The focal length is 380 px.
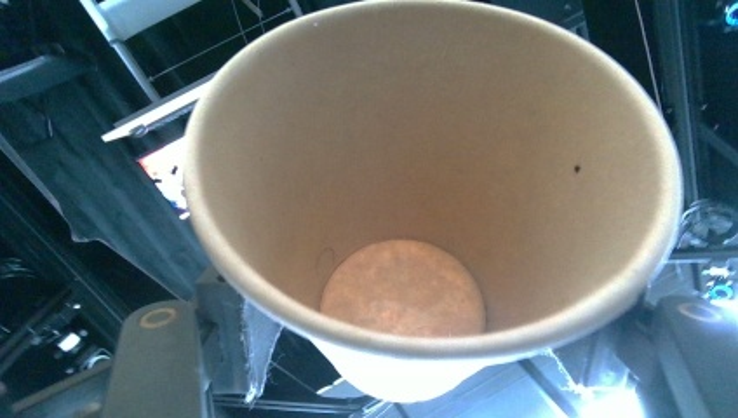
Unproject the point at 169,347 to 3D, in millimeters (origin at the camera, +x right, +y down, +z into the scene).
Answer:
(-31, 21, 58)

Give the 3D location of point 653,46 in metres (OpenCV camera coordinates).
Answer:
(1.023, -0.583, 1.346)

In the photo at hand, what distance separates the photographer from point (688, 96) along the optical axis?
133.9 centimetres

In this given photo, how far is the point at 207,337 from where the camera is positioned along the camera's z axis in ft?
0.225

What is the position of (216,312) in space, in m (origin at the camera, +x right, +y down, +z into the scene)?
(-0.028, 0.019, 0.071)

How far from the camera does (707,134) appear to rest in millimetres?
1362

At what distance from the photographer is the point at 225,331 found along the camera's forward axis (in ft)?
0.237

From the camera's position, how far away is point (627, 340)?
7.1 cm

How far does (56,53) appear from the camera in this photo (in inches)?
64.65

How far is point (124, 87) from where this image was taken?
1904mm

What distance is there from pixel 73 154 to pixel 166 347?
2.428m

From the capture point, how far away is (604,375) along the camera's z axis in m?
0.076

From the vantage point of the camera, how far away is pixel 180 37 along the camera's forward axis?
195.9cm

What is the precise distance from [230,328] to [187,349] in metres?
0.014

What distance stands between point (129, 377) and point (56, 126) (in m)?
2.411

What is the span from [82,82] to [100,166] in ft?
1.407
